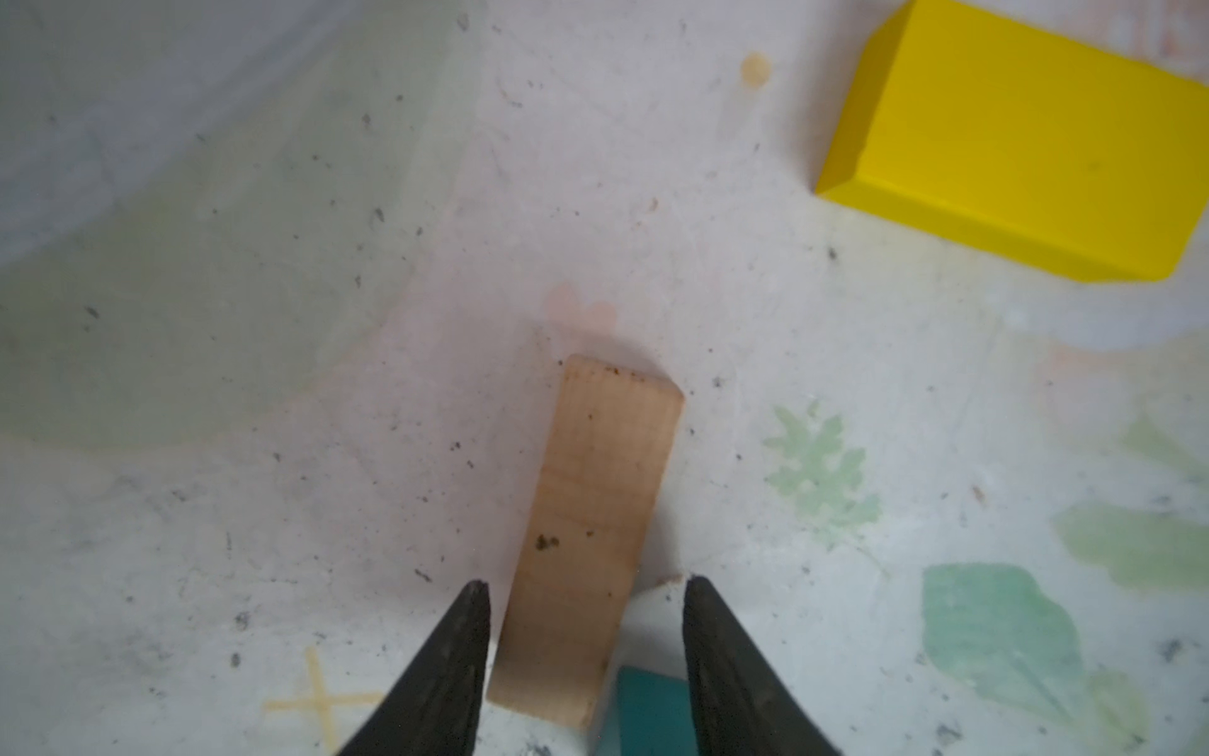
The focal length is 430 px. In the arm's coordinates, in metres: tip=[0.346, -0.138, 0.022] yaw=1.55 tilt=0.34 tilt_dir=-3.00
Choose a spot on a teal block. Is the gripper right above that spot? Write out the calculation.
Teal block: pixel (650, 710)
Spot straight below the gripper: (586, 609)
Offset right in the image ≈ 0.015 m
Offset up in the image ≈ -0.025 m
Image right, in the arm's axes = (cos(yaw), sin(yaw)) = (cos(1.55), sin(1.55)) = (0.021, 1.000)
Image up, in the arm's axes = (-sin(yaw), cos(yaw)) = (-1.000, 0.021)
Move = offset right * image right + offset up * image up = 0.015 * (0.021, 1.000) + (-0.025) * (-1.000, 0.021) = (0.025, 0.014) m
Target = tip + move = (0.346, -0.138) + (0.025, 0.014) = (0.371, -0.124) m
Distance to move = sqrt(0.025^2 + 0.014^2) = 0.029 m
Lined up (within 0.02 m)? 0.029 >= 0.02, so no
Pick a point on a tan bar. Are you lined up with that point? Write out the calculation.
Tan bar: pixel (599, 523)
Spot straight below the gripper: (586, 609)
Offset right in the image ≈ 0.003 m
Offset up in the image ≈ 0.022 m
Image right, in the arm's axes = (cos(yaw), sin(yaw)) = (cos(1.55), sin(1.55)) = (0.021, 1.000)
Image up, in the arm's axes = (-sin(yaw), cos(yaw)) = (-1.000, 0.021)
Move = offset right * image right + offset up * image up = 0.003 * (0.021, 1.000) + 0.022 * (-1.000, 0.021) = (-0.022, 0.003) m
Target = tip + move = (0.346, -0.138) + (-0.022, 0.003) = (0.324, -0.135) m
Distance to move = sqrt((-0.022)^2 + 0.003^2) = 0.022 m
Lined up (within 0.02 m)? 0.022 >= 0.02, so no
